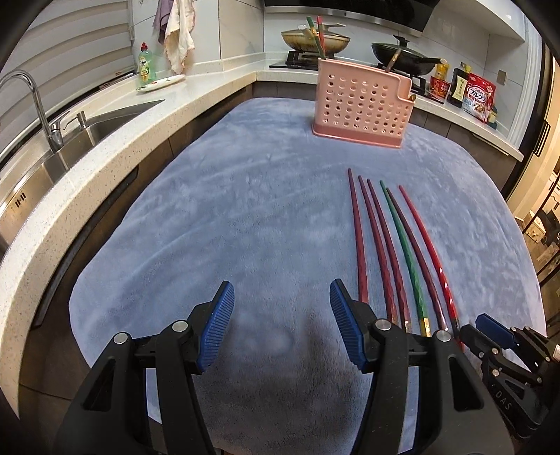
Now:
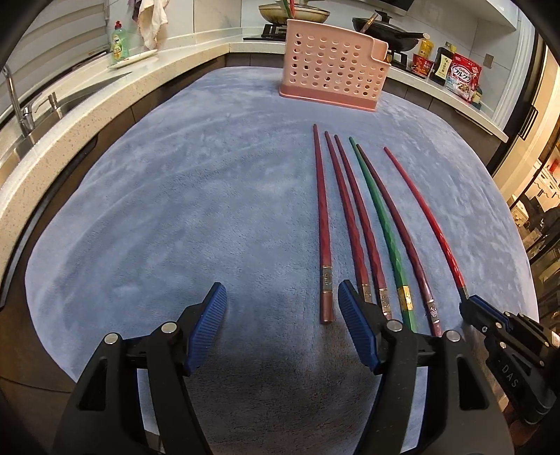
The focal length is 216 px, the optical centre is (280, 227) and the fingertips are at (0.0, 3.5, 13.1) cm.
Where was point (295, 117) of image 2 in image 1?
[330, 160]
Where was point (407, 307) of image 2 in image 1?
[426, 335]
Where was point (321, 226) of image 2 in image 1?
[359, 270]
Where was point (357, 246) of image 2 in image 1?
[388, 286]
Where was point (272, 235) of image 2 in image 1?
[320, 278]
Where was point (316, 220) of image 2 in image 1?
[355, 265]
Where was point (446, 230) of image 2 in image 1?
[461, 266]
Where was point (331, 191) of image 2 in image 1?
[366, 236]
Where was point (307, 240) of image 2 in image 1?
[348, 282]
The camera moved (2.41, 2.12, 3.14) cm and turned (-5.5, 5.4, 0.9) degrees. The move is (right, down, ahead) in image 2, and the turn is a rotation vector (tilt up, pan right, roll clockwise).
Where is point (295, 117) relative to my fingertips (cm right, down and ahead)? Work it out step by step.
Match in image 1: (330, 160)
Lens distortion: too large to triangulate
Depth ≈ 27.4 cm
Right of the camera ≈ 2.1 cm
Down from the camera ≈ -15.4 cm
From the fingertips = (right, down, depth) - fingertips = (2.1, -15.4, 27.4) - (0.0, 3.5, 13.1) = (2.1, -18.9, 14.3) cm
Between the fingers? no
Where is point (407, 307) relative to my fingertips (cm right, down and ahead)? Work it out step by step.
Match in image 1: (426, 335)
Lens distortion: too large to triangulate
Depth ≈ 12.9 cm
Right of the camera ≈ 9.2 cm
Down from the camera ≈ 5.8 cm
From the fingertips = (right, down, depth) - fingertips = (9.2, 5.8, 12.9) - (0.0, 3.5, 13.1) = (9.2, 2.3, -0.2) cm
Between the fingers? no
